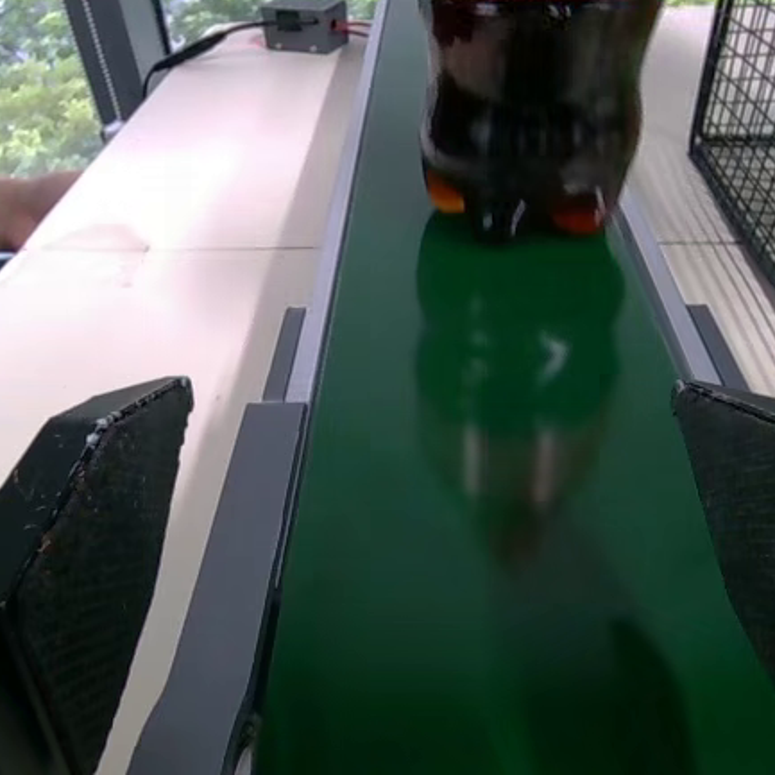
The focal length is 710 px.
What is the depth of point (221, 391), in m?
0.254
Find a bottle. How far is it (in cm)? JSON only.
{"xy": [539, 6], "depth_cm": 15.9}
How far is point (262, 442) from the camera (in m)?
0.143
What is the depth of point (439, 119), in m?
0.191
